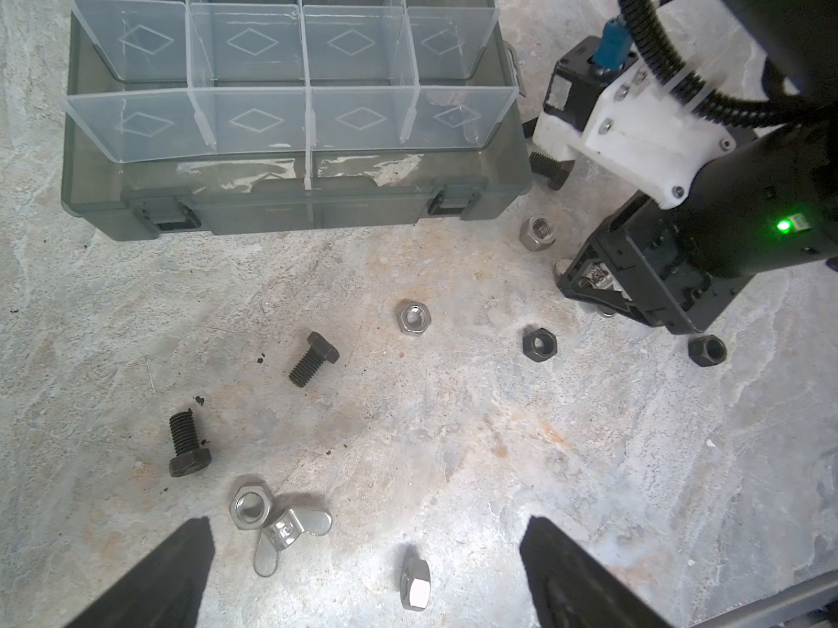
A bar sliding in from the left side of the image would reach which one last, the silver nut located at column 250, row 506 or the black hex nut located at column 540, row 341? The black hex nut.
Which side of the black bolt located at column 323, row 351, left or right from the camera's view, can a gripper come in from sideways with no risk of bumping the black hex nut located at column 540, row 341? Left.
In image coordinates where y increases downward, which object has the smaller y value: the silver nut located at column 250, row 506 or the black bolt located at column 323, row 351? The black bolt.
If the image is covered over from the bottom upward, is the silver nut located at column 250, row 506 hidden before the black hex nut located at column 540, row 341? Yes.
